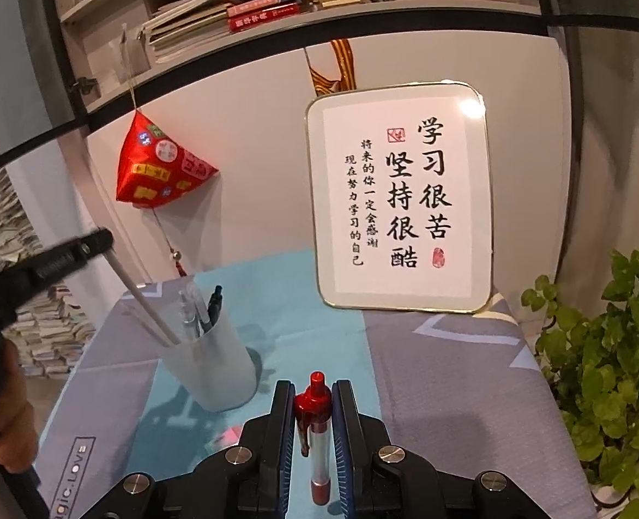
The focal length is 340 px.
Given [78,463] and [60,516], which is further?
[78,463]

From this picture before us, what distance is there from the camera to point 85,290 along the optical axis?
29.38 inches

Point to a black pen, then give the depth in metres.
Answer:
(212, 307), 0.246 metres

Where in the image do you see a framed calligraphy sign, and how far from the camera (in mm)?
[402, 198], 333 mm

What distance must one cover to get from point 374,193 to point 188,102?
45.2 centimetres

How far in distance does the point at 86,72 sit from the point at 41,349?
117.8 cm

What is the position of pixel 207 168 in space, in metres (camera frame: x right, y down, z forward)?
(-0.218, -0.185, 0.623)

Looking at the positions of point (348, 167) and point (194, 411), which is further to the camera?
point (348, 167)

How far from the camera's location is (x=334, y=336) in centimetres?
34.4

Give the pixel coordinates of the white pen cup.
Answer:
(211, 362)

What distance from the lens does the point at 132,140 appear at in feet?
1.753

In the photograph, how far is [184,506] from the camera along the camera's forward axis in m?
0.051

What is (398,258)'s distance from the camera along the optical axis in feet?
1.128

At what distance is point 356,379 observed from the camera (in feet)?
0.954

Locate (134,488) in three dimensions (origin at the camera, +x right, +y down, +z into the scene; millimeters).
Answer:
(-42, 49, 53)

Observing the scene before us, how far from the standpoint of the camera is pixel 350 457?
7.2cm

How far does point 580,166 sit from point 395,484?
0.875m

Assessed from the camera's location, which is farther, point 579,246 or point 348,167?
point 579,246

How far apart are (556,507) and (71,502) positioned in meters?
0.435

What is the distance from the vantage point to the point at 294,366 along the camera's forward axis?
0.321m

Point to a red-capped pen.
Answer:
[315, 422]
